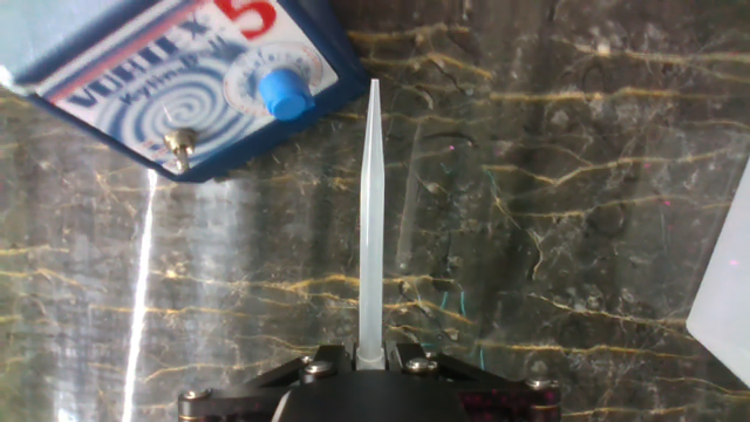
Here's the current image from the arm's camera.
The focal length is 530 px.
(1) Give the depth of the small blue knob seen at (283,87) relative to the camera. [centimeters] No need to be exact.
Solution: Roughly 25 centimeters
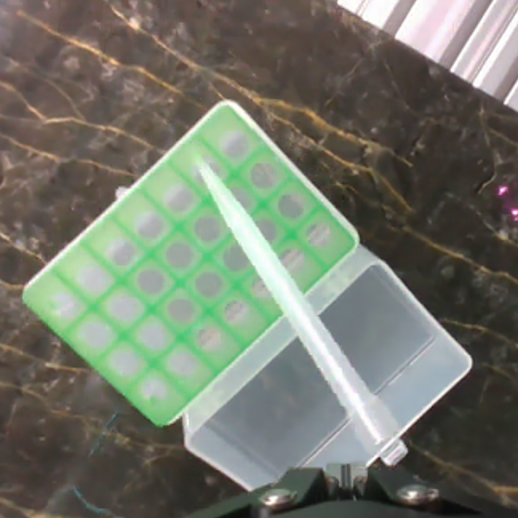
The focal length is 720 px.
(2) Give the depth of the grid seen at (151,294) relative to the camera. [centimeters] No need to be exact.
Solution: Roughly 32 centimeters
